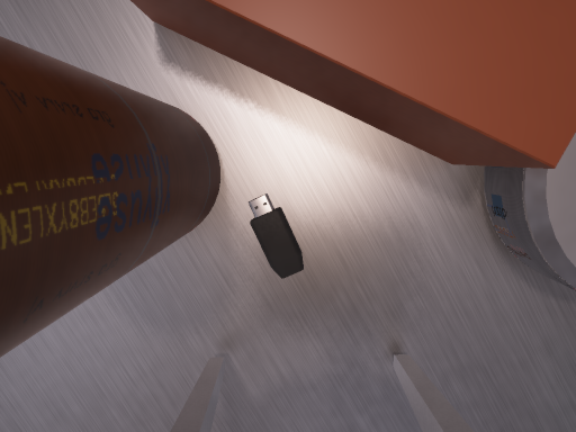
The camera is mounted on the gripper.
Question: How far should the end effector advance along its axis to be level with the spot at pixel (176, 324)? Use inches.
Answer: 0.3 in.

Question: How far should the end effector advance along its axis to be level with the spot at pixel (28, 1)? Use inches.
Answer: 0.5 in.

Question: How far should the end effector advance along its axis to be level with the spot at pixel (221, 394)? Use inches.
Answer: 0.3 in.

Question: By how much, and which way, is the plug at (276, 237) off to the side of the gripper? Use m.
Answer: 0.013 m left.

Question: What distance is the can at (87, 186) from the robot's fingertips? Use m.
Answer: 0.125 m.

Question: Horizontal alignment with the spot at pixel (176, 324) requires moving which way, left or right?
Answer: Left.

